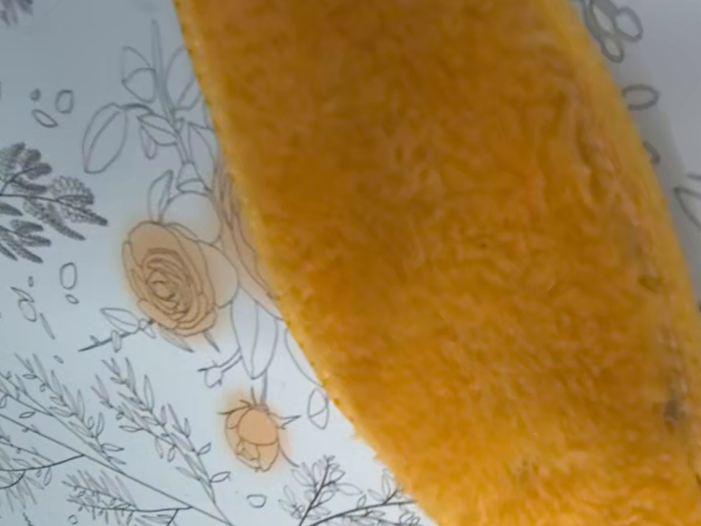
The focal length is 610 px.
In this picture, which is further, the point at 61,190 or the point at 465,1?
the point at 61,190

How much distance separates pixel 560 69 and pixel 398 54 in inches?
1.07

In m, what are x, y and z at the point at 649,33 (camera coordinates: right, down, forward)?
(0.044, -0.032, 0.087)

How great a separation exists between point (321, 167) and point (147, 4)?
4.7 centimetres

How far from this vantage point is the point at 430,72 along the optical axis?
10.3 cm

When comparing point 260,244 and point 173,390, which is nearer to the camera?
point 260,244

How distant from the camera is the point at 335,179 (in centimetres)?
12.0

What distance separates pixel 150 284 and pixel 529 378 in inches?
3.95

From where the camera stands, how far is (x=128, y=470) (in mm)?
200

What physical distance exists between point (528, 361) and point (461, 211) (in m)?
0.027

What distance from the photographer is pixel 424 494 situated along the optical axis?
0.420 feet

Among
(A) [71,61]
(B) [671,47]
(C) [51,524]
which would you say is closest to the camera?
(B) [671,47]

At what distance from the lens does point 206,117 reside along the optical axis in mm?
142

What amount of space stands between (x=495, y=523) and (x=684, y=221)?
67mm

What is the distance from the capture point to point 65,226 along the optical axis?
7.02 inches

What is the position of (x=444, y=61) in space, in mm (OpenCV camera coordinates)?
(16, -29, 102)

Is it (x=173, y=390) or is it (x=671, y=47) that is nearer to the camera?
(x=671, y=47)

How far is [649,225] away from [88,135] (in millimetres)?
126

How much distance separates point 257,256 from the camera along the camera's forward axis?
14.5 centimetres

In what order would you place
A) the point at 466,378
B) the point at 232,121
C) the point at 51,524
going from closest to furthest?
the point at 466,378, the point at 232,121, the point at 51,524

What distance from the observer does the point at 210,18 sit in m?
0.129

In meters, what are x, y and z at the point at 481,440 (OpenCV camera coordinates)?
(0.025, 0.032, 0.113)

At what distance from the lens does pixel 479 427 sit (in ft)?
0.370
